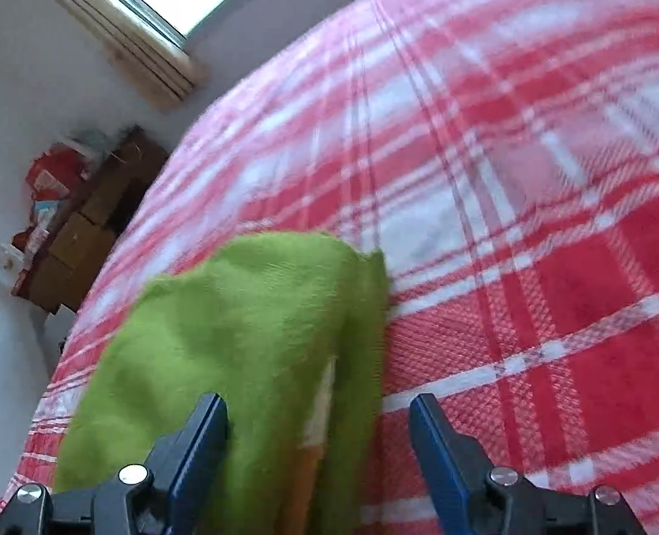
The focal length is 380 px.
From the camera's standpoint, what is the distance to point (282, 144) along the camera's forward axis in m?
0.387

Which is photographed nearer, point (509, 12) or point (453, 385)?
point (453, 385)

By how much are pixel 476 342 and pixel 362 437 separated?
2.05 inches

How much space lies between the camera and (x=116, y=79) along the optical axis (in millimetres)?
1809

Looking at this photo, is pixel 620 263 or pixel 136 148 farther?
pixel 136 148

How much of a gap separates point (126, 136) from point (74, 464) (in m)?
2.270

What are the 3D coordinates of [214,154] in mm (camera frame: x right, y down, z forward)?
(-192, -194, 598)

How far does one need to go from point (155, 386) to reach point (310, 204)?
0.516ft

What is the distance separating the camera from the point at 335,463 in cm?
11.2

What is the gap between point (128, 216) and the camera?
1.945 m

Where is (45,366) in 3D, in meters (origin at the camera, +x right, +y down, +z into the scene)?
(-1.524, 0.499, 1.544)

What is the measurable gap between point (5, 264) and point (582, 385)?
2192 millimetres

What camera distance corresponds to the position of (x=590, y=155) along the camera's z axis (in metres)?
0.131

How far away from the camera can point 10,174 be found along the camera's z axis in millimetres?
1662

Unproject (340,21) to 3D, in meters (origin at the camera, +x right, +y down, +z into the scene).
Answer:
(0.034, -0.600, 0.772)

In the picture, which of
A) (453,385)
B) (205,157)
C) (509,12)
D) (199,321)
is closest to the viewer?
(453,385)

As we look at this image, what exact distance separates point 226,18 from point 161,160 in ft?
3.186

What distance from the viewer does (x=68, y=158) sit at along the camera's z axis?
185.0cm

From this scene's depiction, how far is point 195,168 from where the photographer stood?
2.131ft

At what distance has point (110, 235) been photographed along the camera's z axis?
5.409 ft

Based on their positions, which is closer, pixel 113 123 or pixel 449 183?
pixel 449 183

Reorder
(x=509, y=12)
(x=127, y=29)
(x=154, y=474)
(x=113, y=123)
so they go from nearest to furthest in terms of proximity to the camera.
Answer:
(x=154, y=474) < (x=509, y=12) < (x=127, y=29) < (x=113, y=123)

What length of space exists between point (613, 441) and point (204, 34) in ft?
7.220
